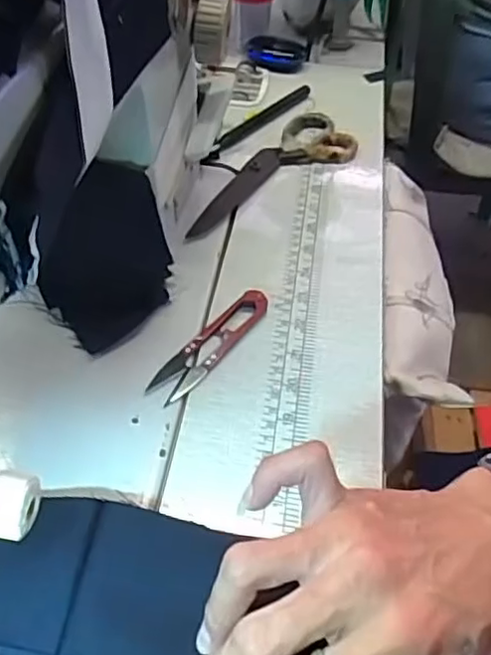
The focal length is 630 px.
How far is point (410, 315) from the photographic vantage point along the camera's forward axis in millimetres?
454

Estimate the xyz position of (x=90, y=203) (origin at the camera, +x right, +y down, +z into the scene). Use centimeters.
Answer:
(-8.4, -6.7, 33.7)

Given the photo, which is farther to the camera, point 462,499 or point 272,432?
point 272,432

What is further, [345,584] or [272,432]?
[272,432]

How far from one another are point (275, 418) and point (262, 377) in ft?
0.101

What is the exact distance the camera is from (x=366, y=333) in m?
0.417

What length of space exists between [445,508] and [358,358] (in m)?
0.129

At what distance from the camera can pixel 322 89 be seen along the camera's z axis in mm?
624

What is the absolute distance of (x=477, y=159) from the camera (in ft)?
3.638

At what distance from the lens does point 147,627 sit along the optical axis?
28.2 cm

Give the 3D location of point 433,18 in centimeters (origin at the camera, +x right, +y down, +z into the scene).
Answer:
(30.6, -50.5, 104.3)

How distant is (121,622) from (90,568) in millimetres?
28

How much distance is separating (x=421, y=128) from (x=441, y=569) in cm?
106.0

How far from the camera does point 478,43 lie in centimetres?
105.3

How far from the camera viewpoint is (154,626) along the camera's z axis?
11.14 inches

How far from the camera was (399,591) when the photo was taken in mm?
241

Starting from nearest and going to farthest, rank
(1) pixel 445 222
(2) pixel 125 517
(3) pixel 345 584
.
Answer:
(3) pixel 345 584
(2) pixel 125 517
(1) pixel 445 222

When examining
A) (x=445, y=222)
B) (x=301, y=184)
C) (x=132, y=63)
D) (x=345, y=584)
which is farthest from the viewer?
(x=445, y=222)

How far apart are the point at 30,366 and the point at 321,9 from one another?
1.721 feet

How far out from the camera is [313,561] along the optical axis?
0.841 ft

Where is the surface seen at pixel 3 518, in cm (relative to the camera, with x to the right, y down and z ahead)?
(-7.3, 5.7, 18.7)

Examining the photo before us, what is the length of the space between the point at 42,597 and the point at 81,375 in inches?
5.12

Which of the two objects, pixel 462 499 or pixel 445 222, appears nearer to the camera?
pixel 462 499
